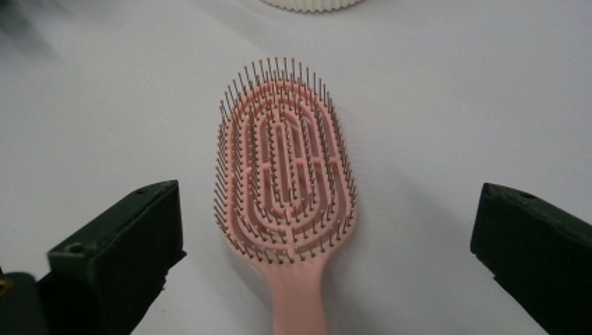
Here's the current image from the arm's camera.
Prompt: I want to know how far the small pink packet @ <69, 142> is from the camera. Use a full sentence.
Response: I can't spot any small pink packet.

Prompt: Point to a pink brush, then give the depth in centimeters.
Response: <286, 182>, 16.4 centimetres

